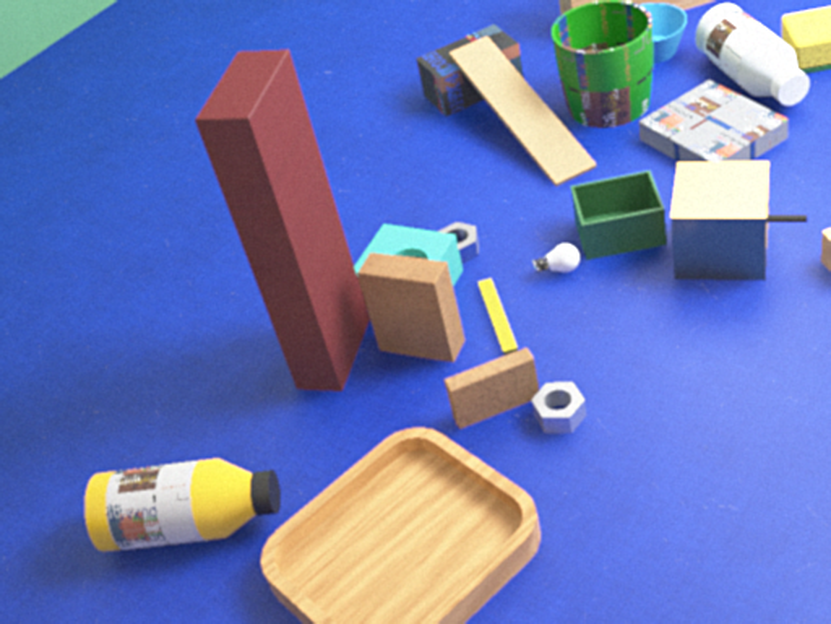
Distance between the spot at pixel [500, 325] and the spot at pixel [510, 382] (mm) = 86
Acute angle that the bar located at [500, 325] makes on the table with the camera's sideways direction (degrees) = 79
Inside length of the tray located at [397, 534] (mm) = 138
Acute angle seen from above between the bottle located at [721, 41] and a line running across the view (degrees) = 70
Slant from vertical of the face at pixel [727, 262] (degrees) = 0
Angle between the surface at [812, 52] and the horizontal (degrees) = 89
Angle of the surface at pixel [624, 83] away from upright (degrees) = 4
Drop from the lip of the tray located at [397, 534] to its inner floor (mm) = 14
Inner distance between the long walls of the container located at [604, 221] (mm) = 48
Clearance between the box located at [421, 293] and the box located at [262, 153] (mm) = 18
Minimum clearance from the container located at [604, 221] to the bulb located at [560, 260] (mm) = 7
